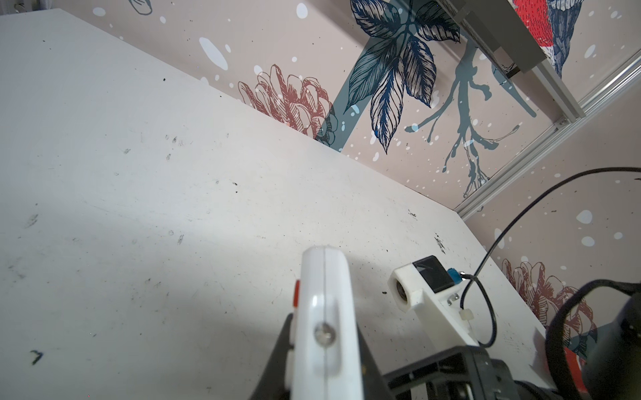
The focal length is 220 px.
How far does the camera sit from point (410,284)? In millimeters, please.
Approximately 193 mm.

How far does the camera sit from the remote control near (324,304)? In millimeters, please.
Approximately 69 mm.

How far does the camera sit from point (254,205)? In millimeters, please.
Approximately 304 mm.

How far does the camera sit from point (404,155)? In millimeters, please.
Approximately 699 mm.

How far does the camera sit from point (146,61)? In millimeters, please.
Approximately 398 mm.

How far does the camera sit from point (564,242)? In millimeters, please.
Approximately 614 mm.

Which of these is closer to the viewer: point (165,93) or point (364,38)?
Point (165,93).

